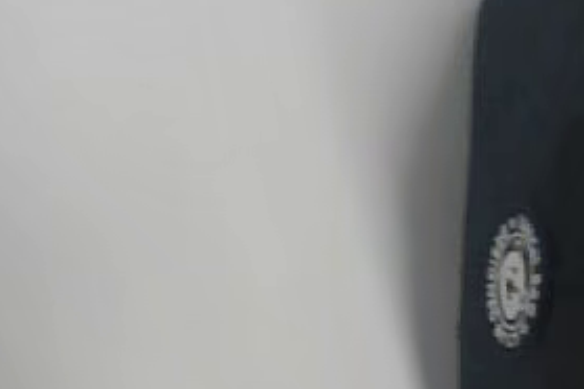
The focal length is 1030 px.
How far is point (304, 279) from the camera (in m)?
0.32
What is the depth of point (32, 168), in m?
0.32
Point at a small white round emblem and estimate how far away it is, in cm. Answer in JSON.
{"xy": [518, 258], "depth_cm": 25.9}
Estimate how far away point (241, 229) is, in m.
0.32
